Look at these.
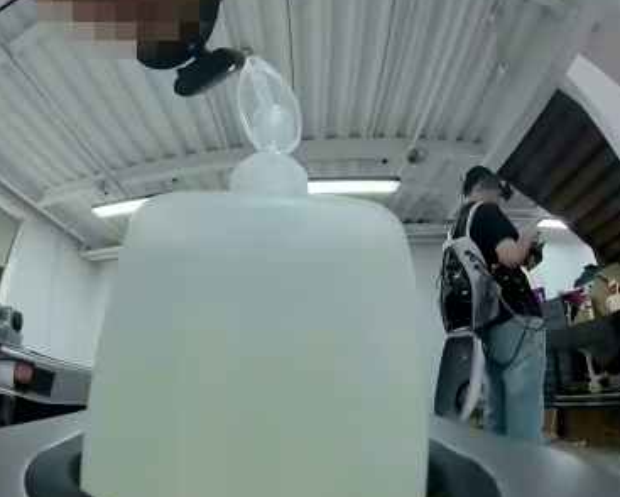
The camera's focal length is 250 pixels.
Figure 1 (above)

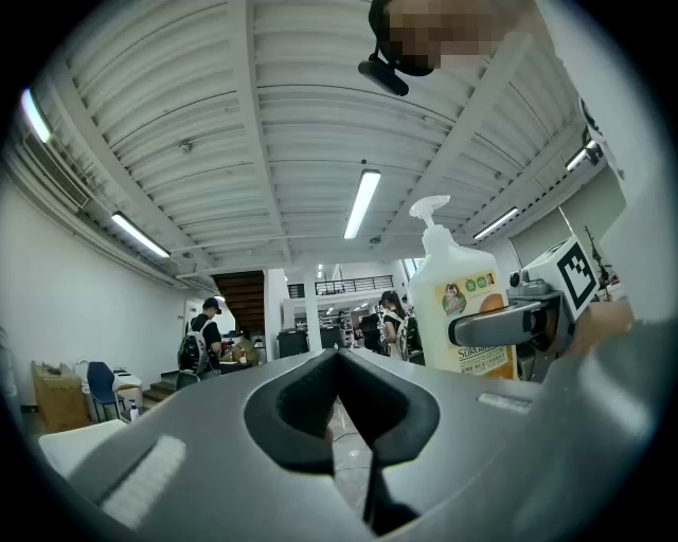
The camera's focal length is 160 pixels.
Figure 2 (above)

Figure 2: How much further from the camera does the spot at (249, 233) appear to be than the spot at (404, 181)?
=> 1.8 feet
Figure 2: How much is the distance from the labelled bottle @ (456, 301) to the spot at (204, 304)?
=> 7.3 feet
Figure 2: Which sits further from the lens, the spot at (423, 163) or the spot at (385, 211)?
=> the spot at (385, 211)
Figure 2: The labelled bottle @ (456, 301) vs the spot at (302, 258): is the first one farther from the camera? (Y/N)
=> N
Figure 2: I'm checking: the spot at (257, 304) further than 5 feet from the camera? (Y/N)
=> Y
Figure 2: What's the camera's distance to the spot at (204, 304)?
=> 5.1 feet
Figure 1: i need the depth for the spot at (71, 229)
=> 8.8 feet
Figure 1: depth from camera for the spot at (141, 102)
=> 5.6 feet
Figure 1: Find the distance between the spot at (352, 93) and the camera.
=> 6.6 feet
